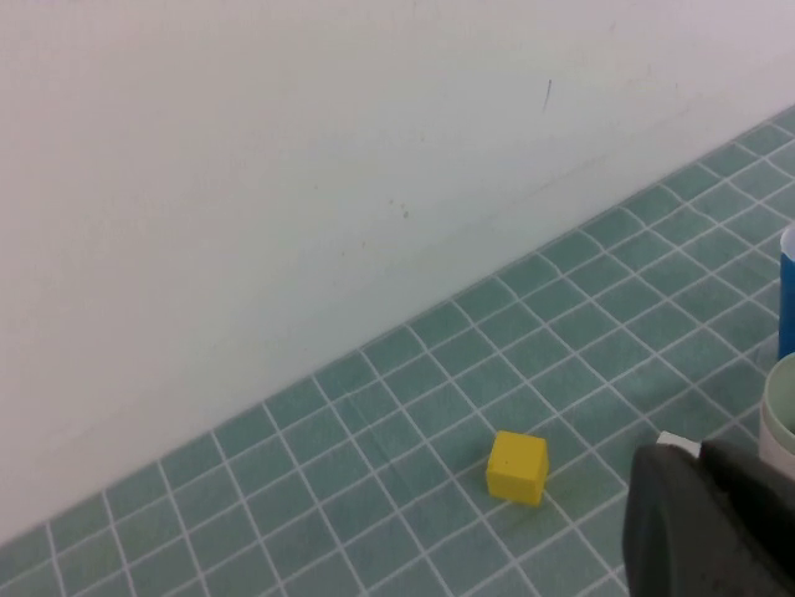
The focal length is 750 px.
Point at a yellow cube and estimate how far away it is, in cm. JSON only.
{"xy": [517, 469], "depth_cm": 52.4}
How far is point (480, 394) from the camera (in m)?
0.62
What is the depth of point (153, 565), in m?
0.57
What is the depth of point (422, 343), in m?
0.67
